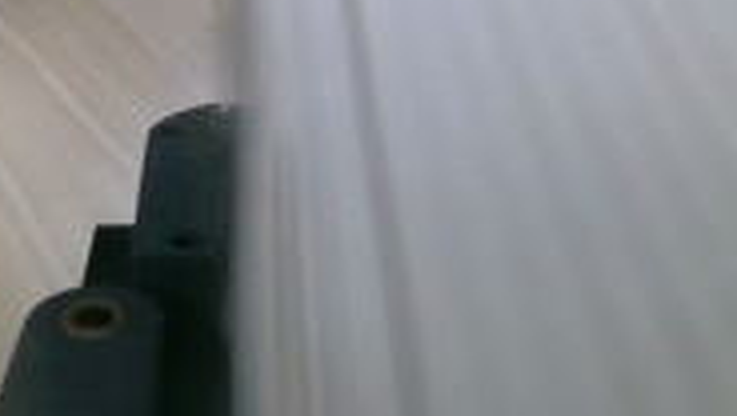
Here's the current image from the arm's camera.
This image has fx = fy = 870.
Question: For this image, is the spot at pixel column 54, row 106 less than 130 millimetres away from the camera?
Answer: No

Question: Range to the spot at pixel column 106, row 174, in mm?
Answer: Around 193 millimetres.

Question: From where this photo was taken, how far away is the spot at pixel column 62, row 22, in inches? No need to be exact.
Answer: I'd say 9 inches.

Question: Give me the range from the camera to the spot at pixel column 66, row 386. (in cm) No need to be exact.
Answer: The spot at pixel column 66, row 386 sits about 7 centimetres away.

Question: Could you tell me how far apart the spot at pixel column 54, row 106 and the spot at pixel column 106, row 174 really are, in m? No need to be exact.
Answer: About 0.03 metres.

